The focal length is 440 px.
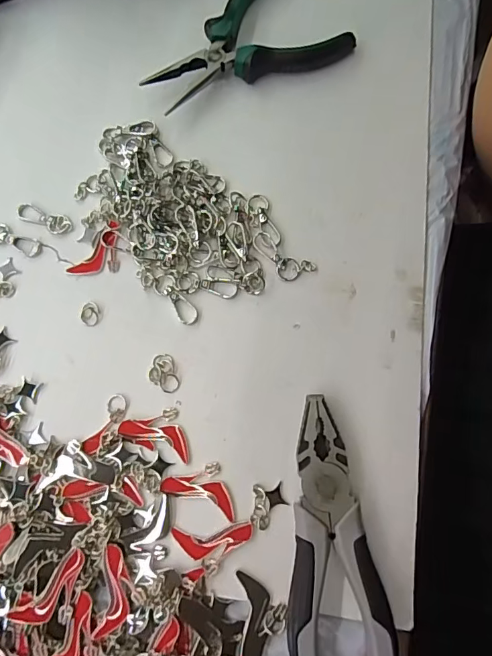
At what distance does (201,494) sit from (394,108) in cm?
30.4

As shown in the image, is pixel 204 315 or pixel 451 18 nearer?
pixel 204 315

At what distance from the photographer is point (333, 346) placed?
29.0 cm

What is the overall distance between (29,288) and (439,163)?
0.300 metres

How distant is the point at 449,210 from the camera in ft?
1.011

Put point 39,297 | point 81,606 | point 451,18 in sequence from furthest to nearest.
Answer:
point 451,18 → point 39,297 → point 81,606

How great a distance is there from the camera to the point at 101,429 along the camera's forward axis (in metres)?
0.275

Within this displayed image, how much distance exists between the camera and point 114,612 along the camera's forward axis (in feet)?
0.828

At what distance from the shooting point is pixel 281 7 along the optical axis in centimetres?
36.7

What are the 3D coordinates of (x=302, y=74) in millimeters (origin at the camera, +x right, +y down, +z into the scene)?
(42, -195, 328)

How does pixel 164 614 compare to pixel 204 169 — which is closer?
pixel 164 614

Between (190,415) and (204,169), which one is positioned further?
(204,169)

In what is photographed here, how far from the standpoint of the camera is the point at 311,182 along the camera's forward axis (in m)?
0.314

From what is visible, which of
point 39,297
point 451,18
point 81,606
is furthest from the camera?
point 451,18

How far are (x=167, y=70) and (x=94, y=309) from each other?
0.599 ft

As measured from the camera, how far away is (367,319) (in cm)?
29.3

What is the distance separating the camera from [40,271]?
298 mm

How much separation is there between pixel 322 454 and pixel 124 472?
0.118 metres

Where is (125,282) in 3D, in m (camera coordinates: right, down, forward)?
(-0.082, -0.032, 0.296)

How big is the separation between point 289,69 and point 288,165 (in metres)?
0.076

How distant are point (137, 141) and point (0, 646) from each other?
0.321m

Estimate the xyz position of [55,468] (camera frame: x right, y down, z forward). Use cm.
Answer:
(-11.5, 8.2, 26.7)

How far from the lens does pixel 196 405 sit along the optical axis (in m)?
0.281
